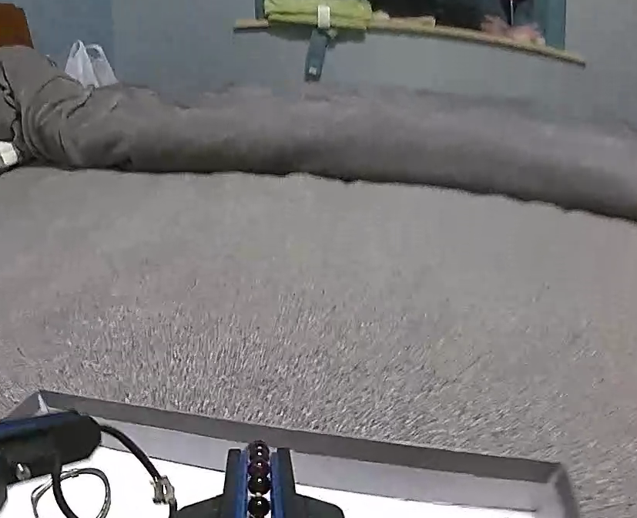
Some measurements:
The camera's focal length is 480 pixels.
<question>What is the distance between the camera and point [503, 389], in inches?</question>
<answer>11.5</answer>
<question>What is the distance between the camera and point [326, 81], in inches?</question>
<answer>81.8</answer>
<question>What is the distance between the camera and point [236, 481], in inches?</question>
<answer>3.9</answer>
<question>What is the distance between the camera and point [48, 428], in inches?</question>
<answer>5.3</answer>
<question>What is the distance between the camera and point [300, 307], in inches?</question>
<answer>15.2</answer>
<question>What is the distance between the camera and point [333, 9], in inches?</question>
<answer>74.9</answer>
